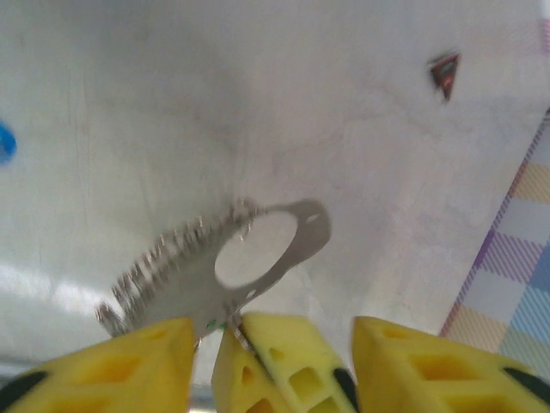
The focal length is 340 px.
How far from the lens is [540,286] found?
0.636m

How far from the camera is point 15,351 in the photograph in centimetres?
21.9

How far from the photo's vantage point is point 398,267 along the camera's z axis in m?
0.485

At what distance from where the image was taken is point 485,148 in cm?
56.0

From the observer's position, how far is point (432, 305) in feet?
1.935

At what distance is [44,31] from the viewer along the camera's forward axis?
0.615 feet

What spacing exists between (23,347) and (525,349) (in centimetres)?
75.8

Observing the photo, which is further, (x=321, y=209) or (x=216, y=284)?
(x=321, y=209)

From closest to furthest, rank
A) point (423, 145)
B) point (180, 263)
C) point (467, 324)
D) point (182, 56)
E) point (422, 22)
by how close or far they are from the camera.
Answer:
point (182, 56) < point (180, 263) < point (422, 22) < point (423, 145) < point (467, 324)

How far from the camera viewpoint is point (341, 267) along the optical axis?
403mm

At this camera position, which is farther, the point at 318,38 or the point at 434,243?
the point at 434,243

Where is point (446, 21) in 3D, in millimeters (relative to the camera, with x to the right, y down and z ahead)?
(216, -228, 408)

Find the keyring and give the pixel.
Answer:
(173,285)

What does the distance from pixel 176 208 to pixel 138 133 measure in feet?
0.204

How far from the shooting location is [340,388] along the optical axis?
118mm

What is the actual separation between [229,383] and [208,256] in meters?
0.177

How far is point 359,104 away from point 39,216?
30.0 cm

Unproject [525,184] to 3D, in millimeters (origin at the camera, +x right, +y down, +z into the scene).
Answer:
(561, -51, 734)
